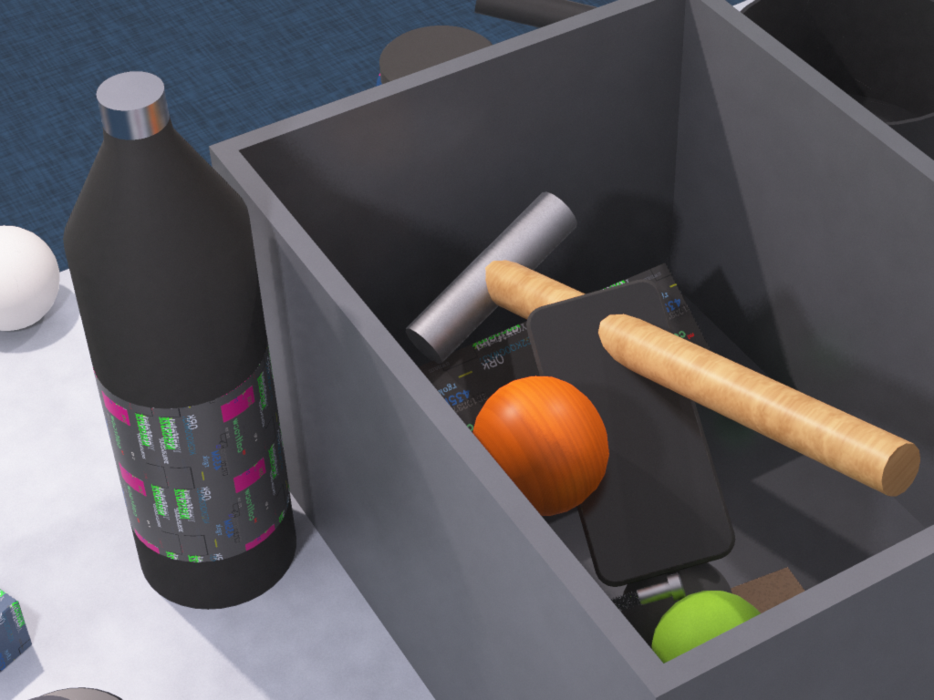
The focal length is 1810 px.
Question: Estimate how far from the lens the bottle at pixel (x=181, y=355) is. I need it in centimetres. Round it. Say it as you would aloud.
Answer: Eighty-five centimetres

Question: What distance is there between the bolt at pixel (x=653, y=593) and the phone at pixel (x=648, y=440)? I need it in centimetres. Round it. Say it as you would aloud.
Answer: Eight centimetres

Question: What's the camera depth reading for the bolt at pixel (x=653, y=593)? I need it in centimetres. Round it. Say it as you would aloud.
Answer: Eighty-five centimetres

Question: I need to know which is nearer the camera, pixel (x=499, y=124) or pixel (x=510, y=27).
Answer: Pixel (x=499, y=124)

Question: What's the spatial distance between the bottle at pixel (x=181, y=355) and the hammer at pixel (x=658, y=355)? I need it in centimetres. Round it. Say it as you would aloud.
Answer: Twenty-three centimetres

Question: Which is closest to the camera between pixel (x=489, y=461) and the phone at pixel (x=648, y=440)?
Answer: Pixel (x=489, y=461)

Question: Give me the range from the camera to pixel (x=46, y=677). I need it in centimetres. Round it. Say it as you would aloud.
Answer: Ninety-five centimetres

